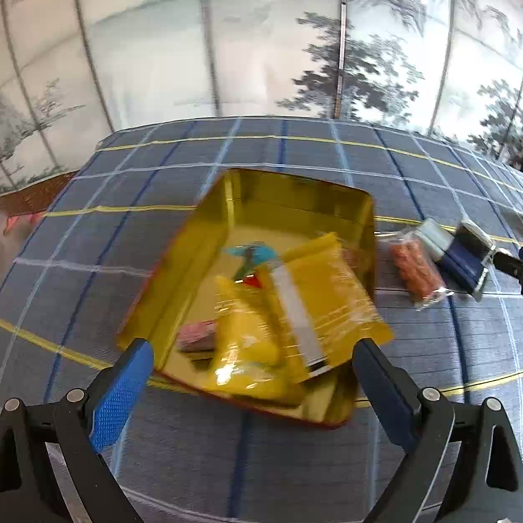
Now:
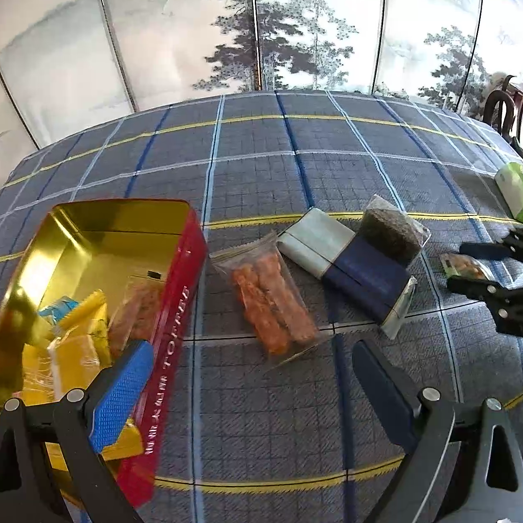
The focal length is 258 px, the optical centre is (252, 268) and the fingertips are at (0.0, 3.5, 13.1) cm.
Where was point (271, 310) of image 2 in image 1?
[421, 271]
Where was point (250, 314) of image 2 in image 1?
[407, 273]
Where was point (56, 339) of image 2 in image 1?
[281, 267]
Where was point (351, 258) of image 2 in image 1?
[454, 251]
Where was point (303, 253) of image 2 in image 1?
[429, 243]
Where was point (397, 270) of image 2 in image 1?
[477, 263]
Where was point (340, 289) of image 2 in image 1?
[447, 269]
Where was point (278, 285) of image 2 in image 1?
[422, 258]
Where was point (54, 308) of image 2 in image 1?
[254, 247]
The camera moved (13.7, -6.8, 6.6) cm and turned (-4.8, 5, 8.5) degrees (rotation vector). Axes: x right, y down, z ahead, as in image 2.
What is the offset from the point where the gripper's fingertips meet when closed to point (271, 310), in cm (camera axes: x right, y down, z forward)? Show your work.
In image 1: (421, 271)
Lens distortion: too large to triangulate
Estimated depth ≈ 17.3 cm
Right of the camera = (x - centre x) × depth / focal length = (271 - 252) × 17.3 / 258 = 1.3 cm
Down from the camera = (y - centre y) × depth / focal length = (310 - 268) × 17.3 / 258 = 2.8 cm
From the fingertips = (right, down, depth) - fingertips = (1.3, 2.8, 17.3) - (0.0, 3.5, 13.1) = (1.3, -0.7, 4.2) cm
Is that point where the fingertips would close? no
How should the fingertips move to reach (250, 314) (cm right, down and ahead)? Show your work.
In image 1: (407, 273)
Lens distortion: too large to triangulate
Estimated depth ≈ 17.6 cm
Right of the camera = (x - centre x) × depth / focal length = (250 - 252) × 17.6 / 258 = -0.1 cm
Down from the camera = (y - centre y) × depth / focal length = (314 - 268) × 17.6 / 258 = 3.1 cm
From the fingertips = (right, down, depth) - fingertips = (-0.1, 3.1, 17.6) - (0.0, 3.5, 13.1) = (-0.1, -0.4, 4.5) cm
Is that point where the fingertips would close? no
